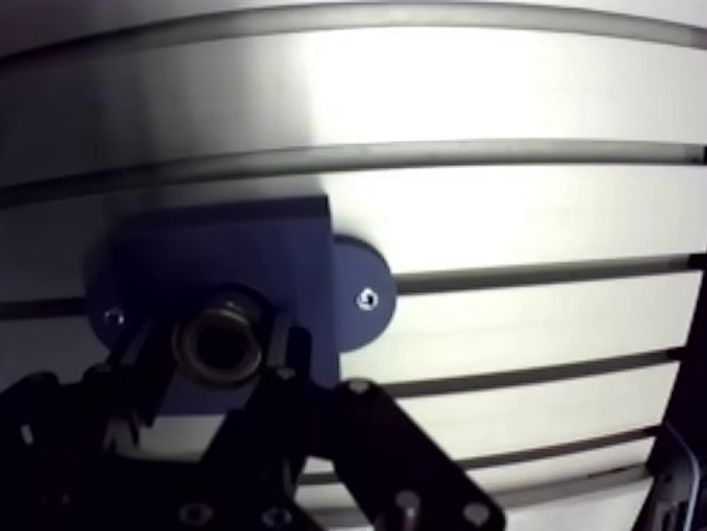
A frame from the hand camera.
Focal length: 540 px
the point at 658,78 z-depth = 18.1 cm
greater camera distance (the point at 371,374, the point at 631,82) = the point at 371,374
the point at 401,331 z distance from camera = 21.5 cm
the point at 415,363 camera depth = 22.1 cm
range to the point at 671,377 = 24.0 cm
the point at 663,245 depth value = 21.0 cm
